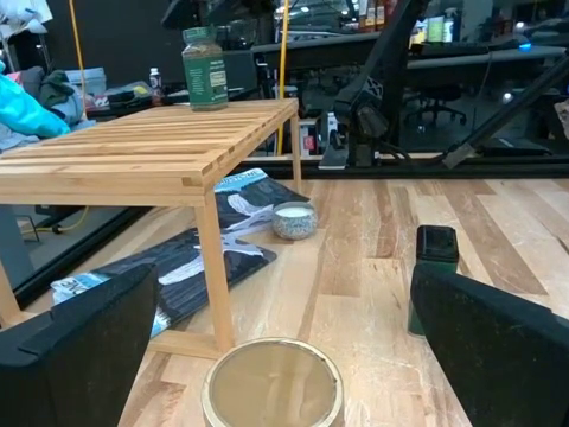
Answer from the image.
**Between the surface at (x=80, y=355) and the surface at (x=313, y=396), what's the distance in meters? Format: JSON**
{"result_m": 0.137}

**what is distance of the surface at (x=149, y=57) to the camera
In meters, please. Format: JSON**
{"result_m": 3.018}

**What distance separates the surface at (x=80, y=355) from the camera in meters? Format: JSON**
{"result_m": 0.062}

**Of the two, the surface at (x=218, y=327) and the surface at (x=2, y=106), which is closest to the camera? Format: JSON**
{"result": "surface at (x=218, y=327)"}

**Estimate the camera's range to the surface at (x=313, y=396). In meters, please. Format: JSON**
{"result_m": 0.175}

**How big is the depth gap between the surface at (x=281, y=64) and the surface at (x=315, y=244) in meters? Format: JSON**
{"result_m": 0.548}

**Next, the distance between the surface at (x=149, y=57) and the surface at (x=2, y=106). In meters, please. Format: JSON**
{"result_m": 2.196}

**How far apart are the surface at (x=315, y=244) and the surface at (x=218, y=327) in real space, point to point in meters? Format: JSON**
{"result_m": 0.226}

